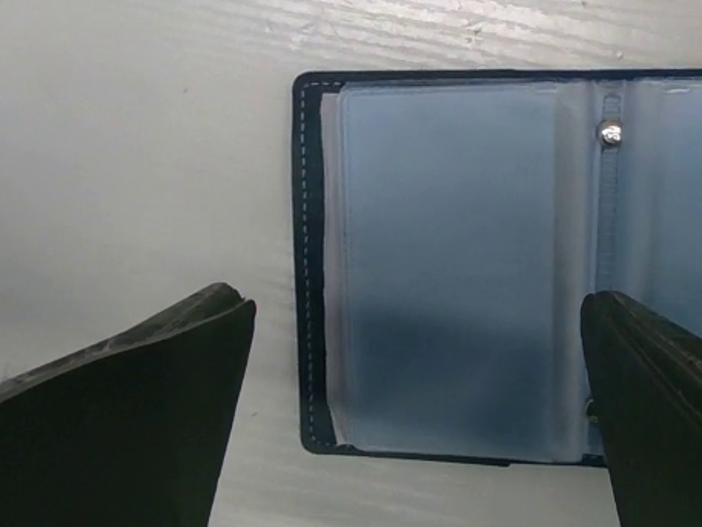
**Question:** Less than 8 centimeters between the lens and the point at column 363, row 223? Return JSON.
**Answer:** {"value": false}

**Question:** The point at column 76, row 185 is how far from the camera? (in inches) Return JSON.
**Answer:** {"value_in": 7.7}

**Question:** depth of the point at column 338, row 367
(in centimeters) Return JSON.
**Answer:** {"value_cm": 18.3}

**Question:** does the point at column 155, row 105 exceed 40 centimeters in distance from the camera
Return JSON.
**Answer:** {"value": false}

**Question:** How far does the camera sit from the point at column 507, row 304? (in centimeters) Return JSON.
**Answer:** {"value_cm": 16.9}

